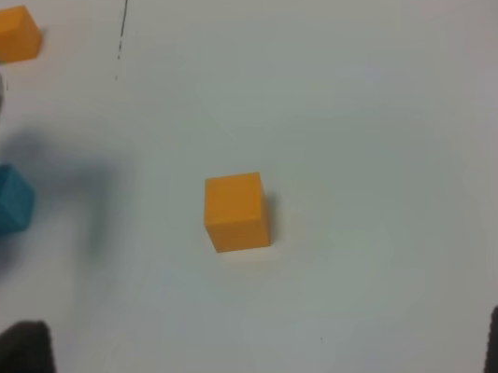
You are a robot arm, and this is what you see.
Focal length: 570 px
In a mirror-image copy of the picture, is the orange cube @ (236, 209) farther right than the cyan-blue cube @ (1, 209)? No
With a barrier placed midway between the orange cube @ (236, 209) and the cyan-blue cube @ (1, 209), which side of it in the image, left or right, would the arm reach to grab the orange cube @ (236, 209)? Right
